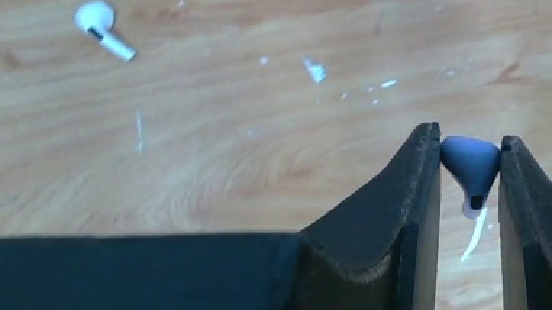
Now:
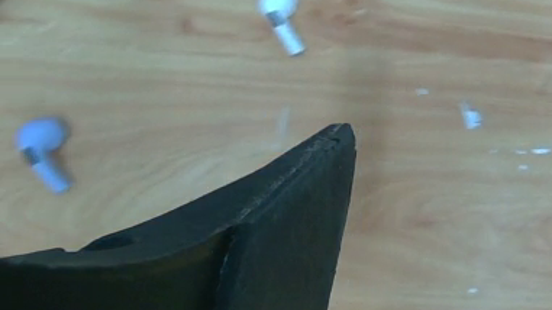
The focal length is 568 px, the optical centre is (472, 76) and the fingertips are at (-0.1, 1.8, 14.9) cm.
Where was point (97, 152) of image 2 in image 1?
out of view
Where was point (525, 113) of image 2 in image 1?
[366, 54]
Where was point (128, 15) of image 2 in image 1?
out of view
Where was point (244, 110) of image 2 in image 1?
[97, 123]
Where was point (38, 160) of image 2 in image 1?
out of view
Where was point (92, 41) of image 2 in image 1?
out of view
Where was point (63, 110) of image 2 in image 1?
out of view
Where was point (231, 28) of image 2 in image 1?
[56, 51]
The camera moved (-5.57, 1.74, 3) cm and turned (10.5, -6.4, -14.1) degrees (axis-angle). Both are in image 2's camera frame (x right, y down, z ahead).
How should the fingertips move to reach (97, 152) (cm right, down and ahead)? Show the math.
Same point in image 1: out of view, so can't triangulate
Estimated depth ≈ 25.1 cm
Right of the camera ≈ -16.8 cm
Down from the camera ≈ 3.4 cm
From the fingertips = (right, down, depth) - fingertips = (-16.8, 3.4, 25.1) - (-0.1, 1.8, 14.9) = (-16.7, 1.6, 10.2) cm
Would closing now pinch that exact spot? no
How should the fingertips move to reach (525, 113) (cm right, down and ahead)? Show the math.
Same point in image 1: (366, 54)
Lens distortion: small
With the camera's turn undone = (366, 54) rotated by (-10.5, 6.4, 14.1) degrees = (425, 140)
Shift in x = 425 - 525 = -100 px
Pixels from centre = 425 - 472 = -47 px
Depth = (focal length · move right - pixels from centre · move ahead) / shift = (568 · (-5.57) - (-47) · 3) / (-100) = (-3163.76 - (-141)) / (-100) = -3022.76 / (-100) = 30.2 cm
Right of the camera = (x - centre x) · depth / focal length = (525 - 472) · 30.2 / 568 = 2.8 cm
Down from the camera = (y - centre y) · depth / focal length = (113 - 76) · 30.2 / 568 = 2.0 cm
From the fingertips = (right, down, depth) - fingertips = (2.8, 2.0, 30.2) - (-0.1, 1.8, 14.9) = (2.9, 0.2, 15.3) cm
Would closing now pinch that exact spot? no
